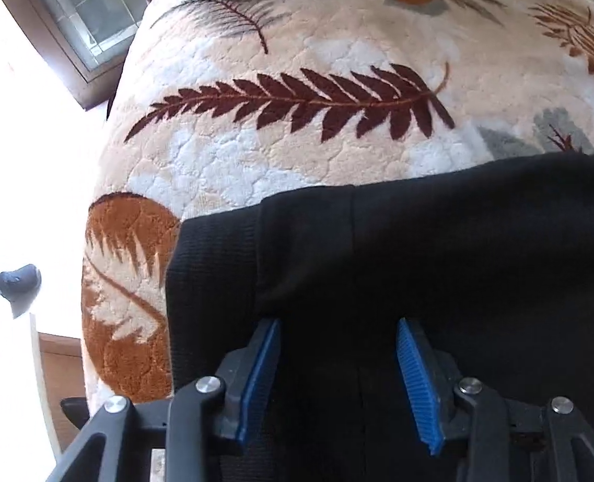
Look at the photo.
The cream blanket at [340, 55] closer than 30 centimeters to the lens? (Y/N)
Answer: Y
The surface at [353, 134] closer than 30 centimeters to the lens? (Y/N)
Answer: Y
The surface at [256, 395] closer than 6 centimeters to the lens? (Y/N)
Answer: N
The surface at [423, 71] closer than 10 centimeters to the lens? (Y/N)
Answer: N
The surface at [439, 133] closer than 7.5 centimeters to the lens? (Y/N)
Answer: N
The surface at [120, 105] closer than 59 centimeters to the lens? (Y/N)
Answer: Y
